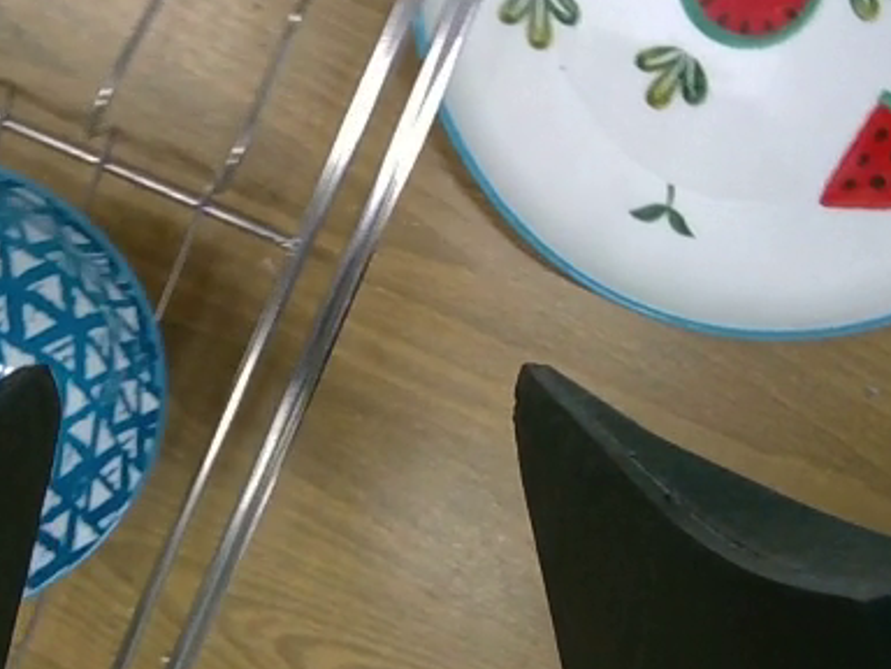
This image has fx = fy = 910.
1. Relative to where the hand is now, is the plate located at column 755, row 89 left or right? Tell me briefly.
My answer: right.
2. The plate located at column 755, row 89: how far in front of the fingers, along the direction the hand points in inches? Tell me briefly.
Looks like 4.8 inches.
